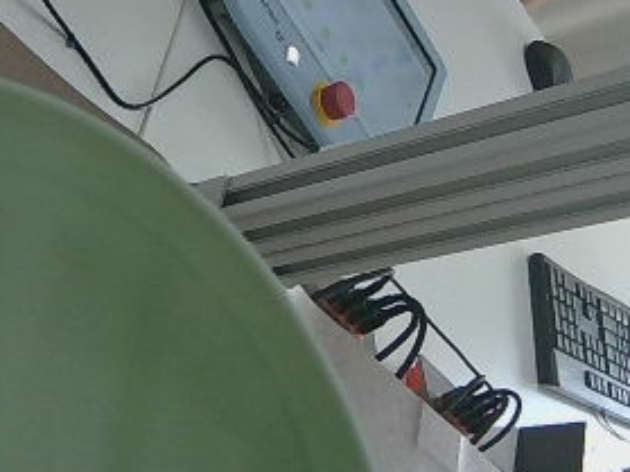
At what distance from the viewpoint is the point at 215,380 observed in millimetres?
204

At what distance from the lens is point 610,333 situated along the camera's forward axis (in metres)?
1.197

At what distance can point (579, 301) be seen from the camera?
45.32 inches

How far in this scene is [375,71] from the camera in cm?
94.4

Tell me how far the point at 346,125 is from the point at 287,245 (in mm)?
338

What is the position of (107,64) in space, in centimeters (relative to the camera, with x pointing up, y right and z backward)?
(11.6, -14.1, -70.1)

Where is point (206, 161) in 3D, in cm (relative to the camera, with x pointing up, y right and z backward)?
(5.4, -7.8, -75.7)

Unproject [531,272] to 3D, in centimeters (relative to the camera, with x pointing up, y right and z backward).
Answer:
(-3.7, 22.6, -110.3)

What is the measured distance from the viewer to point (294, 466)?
200mm

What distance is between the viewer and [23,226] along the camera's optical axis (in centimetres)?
20.8

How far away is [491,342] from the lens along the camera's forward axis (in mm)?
996

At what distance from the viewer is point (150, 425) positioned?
0.205m

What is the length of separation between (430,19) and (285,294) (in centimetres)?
93.3

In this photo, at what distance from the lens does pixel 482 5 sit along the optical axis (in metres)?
1.222

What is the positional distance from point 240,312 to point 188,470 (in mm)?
31

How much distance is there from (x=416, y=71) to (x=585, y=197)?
0.547 meters

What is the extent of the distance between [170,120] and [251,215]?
200 millimetres
